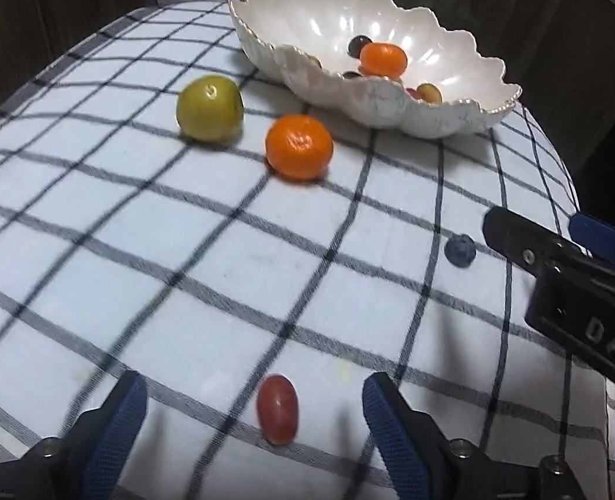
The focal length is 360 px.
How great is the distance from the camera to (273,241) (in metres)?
0.202

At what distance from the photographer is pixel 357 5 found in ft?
1.229

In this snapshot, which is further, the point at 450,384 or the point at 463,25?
the point at 463,25

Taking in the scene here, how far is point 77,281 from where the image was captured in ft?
0.526

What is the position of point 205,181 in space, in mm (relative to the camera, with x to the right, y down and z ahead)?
(-63, -45, 219)

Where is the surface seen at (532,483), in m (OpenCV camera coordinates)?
(0.057, 0.053, 0.060)

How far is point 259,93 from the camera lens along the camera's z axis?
0.945 feet

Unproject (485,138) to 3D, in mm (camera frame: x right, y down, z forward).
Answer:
(186, -117, 327)

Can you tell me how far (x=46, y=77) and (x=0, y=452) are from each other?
33.8 cm

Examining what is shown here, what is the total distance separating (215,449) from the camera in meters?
0.131

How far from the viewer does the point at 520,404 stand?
0.560ft

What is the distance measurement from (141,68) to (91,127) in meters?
0.099

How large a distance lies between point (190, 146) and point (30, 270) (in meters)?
0.136

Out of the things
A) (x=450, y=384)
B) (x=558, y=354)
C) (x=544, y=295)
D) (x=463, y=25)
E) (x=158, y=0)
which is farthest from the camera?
(x=158, y=0)

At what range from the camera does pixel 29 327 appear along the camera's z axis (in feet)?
0.457

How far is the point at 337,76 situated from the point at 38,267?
22.0 centimetres

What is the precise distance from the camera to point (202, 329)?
162 millimetres

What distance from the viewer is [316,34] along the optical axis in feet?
1.206

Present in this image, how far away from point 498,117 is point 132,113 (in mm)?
296

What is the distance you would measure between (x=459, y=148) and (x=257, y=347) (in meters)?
0.259

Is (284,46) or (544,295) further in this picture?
(284,46)

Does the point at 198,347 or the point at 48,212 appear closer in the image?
the point at 198,347

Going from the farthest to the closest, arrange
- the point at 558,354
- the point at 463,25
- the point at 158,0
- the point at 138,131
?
1. the point at 158,0
2. the point at 463,25
3. the point at 138,131
4. the point at 558,354
